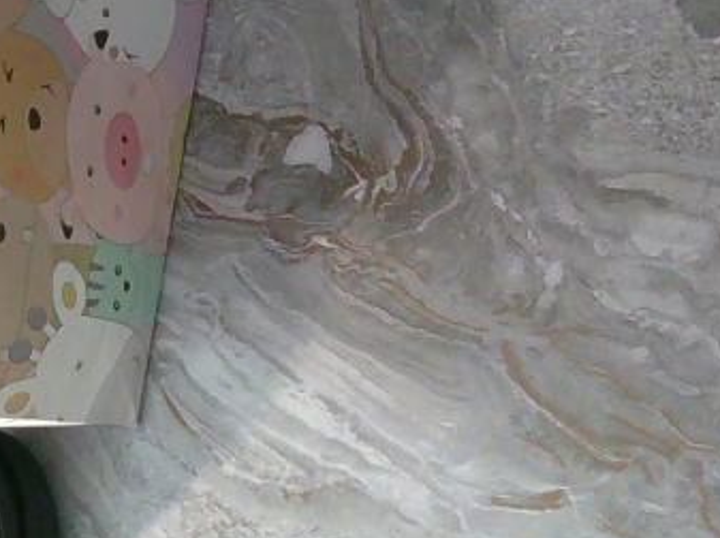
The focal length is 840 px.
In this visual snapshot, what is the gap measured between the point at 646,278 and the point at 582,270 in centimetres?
1.9

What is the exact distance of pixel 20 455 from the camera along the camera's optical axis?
31.5 centimetres

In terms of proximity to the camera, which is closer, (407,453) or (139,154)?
(407,453)

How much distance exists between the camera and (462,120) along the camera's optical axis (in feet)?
0.970

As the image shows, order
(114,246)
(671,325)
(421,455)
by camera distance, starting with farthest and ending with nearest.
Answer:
1. (114,246)
2. (421,455)
3. (671,325)

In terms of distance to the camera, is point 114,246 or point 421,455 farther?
point 114,246

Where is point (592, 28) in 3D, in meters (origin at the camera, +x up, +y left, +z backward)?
(0.081, -0.078, -0.283)

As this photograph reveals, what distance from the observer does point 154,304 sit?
0.328 meters

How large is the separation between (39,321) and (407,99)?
0.494 feet

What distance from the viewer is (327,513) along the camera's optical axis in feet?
0.942

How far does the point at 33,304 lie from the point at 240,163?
0.334ft

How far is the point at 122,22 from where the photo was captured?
0.956 feet

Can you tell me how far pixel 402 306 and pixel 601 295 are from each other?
0.218 feet

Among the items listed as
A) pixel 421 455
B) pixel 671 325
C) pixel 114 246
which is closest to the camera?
pixel 671 325

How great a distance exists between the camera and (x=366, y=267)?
299 mm

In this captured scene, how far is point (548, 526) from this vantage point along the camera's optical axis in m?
0.258

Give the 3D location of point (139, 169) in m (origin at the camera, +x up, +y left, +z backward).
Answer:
(0.037, 0.083, -0.310)

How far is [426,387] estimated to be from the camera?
28.2 centimetres

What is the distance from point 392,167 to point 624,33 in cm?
9.0

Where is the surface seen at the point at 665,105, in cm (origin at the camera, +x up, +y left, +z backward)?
(5.2, -9.7, -26.9)

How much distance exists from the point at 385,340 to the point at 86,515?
0.143 metres

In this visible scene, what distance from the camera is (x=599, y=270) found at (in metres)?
0.267

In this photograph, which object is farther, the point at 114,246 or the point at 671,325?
the point at 114,246
